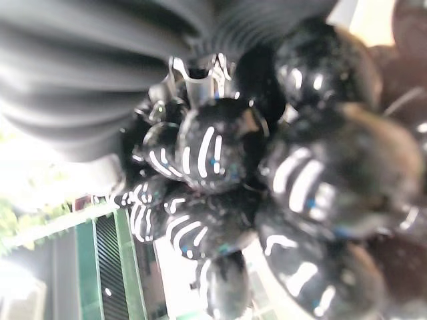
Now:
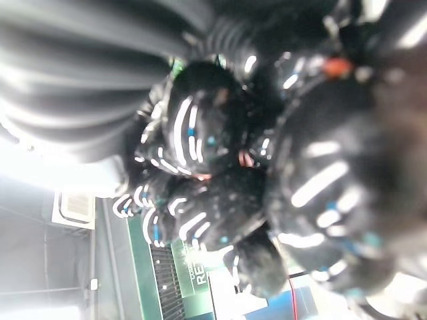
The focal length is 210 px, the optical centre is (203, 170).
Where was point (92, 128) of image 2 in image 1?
on the gripper
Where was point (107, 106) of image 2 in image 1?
on the gripper
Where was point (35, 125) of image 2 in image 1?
on the gripper
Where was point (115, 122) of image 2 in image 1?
on the gripper
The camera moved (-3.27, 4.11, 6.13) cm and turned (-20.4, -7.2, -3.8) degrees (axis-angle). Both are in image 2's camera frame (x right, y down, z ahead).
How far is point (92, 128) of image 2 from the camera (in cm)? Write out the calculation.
Match in image 1: it moves with the camera, so can't triangulate
Depth by eye ≈ 5.6 cm
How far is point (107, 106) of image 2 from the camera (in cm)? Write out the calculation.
Match in image 1: it moves with the camera, so can't triangulate
Depth by eye ≈ 5.3 cm
